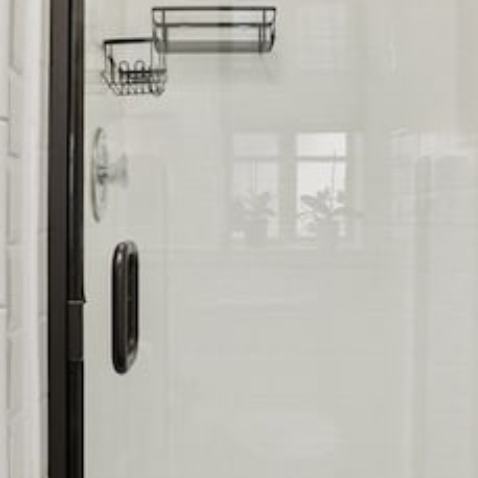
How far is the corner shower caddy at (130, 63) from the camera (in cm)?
140.5
